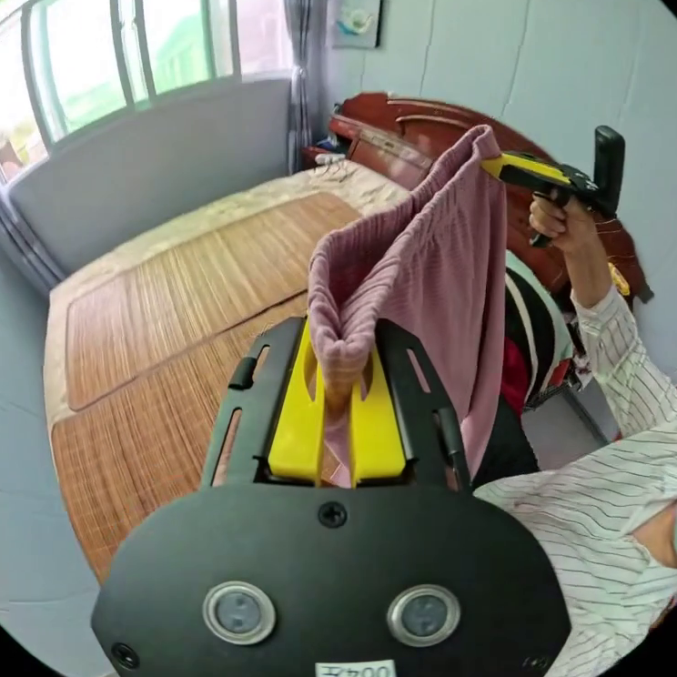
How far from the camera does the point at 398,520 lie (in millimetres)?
49

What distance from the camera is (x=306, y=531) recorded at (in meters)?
0.047

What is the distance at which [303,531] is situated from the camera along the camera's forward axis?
47 mm

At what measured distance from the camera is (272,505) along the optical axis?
0.051m

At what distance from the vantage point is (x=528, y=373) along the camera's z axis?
0.916 metres

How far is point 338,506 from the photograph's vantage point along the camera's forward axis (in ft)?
0.171

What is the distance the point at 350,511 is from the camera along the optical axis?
1.99 inches

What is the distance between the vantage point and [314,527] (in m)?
0.048

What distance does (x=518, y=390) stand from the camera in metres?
0.887
